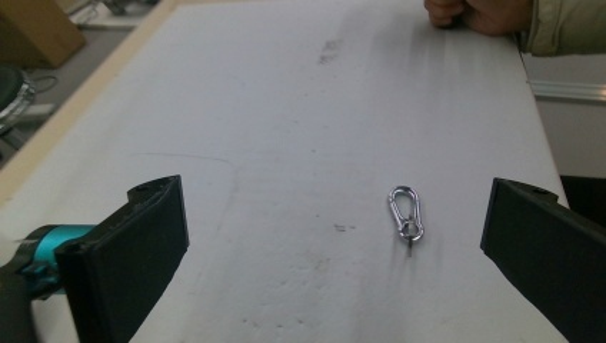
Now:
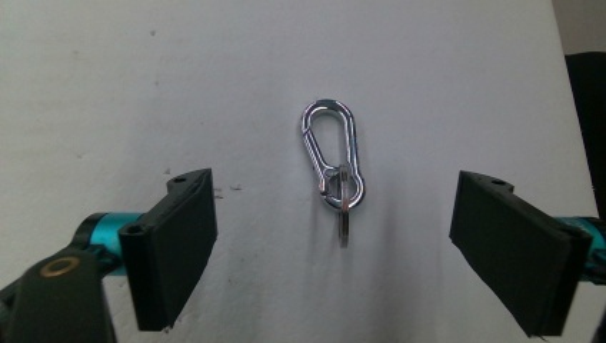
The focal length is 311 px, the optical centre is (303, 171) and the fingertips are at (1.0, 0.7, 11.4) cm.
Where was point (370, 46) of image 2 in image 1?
[430, 161]
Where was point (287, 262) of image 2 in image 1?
[378, 267]
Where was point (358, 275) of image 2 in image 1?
[419, 279]
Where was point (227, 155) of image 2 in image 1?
[348, 210]
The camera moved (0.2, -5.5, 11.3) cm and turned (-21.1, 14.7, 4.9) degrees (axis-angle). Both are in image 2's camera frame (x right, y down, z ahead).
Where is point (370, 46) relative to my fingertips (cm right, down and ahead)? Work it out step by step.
Match in image 1: (430, 161)
Lens distortion: small
Without the rotation = (430, 161) rotated by (21.1, -14.7, -4.9) degrees = (344, 36)
Disparity in x = 344 − 370 = -26 px
Pixels from centre = 344 − 303 = 41 px
Depth = (focal length × move right − pixels from centre × move ahead) / disparity = (311 × 0.2 − 41 × 11.3) / (-26) = (62.2 − 463.3) / (-26) = -401.1 / (-26) = 15.4 cm
Right of the camera = (x − centre x) × depth / focal length = (370 − 303) × 15.4 / 311 = 3.3 cm
Down from the camera = (y − centre y) × depth / focal length = (46 − 171) × 15.4 / 311 = -6.2 cm
From the fingertips = (right, down, depth) − fingertips = (3.3, -6.2, 15.4) − (1.0, 0.7, 11.4) = (2.3, -6.9, 4.0) cm
Between the fingers? no
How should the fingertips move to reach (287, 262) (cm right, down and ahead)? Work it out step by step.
Match in image 1: (378, 267)
Lens distortion: small
Without the rotation = (378, 267) rotated by (21.1, -14.7, -4.9) degrees = (297, 145)
Disparity in y = 145 − 262 = -117 px
Pixels from centre = 145 − 171 = -26 px
Depth = (focal length × move down − pixels from centre × move ahead) / disparity = (311 × (-5.5) − (-26) × 11.3) / (-117) = (-1710.5 − (-293.8)) / (-117) = -1416.7 / (-117) = 12.1 cm
Right of the camera = (x − centre x) × depth / focal length = (287 − 303) × 12.1 / 311 = -0.6 cm
Down from the camera = (y − centre y) × depth / focal length = (262 − 171) × 12.1 / 311 = 3.5 cm
From the fingertips = (right, down, depth) − fingertips = (-0.6, 3.5, 12.1) − (1.0, 0.7, 11.4) = (-1.6, 2.8, 0.7) cm
Between the fingers? no
